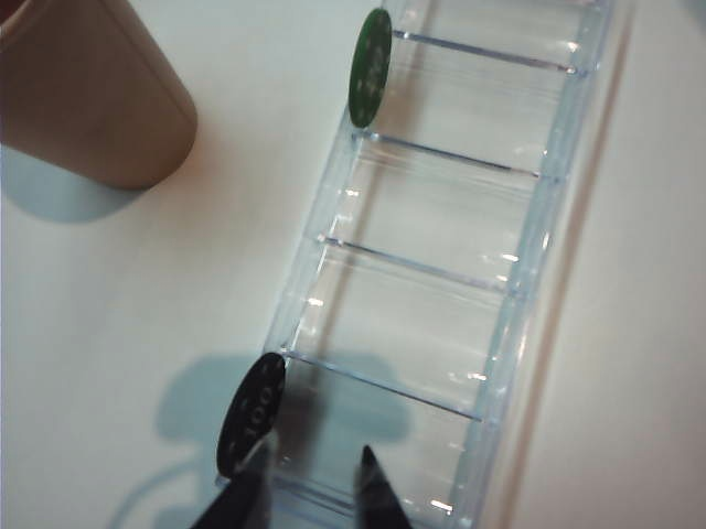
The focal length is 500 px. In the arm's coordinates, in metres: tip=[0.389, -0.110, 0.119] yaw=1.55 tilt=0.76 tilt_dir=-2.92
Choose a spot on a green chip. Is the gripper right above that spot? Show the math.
Green chip: pixel (371, 60)
Where the gripper would land: (383, 430)
Gap right in the image ≈ 0.000 m
Gap up in the image ≈ 0.118 m
Image right, in the arm's axes = (cos(yaw), sin(yaw)) = (cos(1.55), sin(1.55)) = (0.021, 1.000)
Image up, in the arm's axes = (-sin(yaw), cos(yaw)) = (-1.000, 0.021)
Move = gap right · image right + gap up · image up = 0.000 · (0.021, 1.000) + 0.118 · (-1.000, 0.021) = (-0.118, 0.002) m
Target = tip + move = (0.389, -0.110) + (-0.118, 0.002) = (0.271, -0.108) m
Distance to move = √((-0.118)² + 0.002²) = 0.118 m
Lined up (within 0.02 m)? 0.118 ≥ 0.02, so no
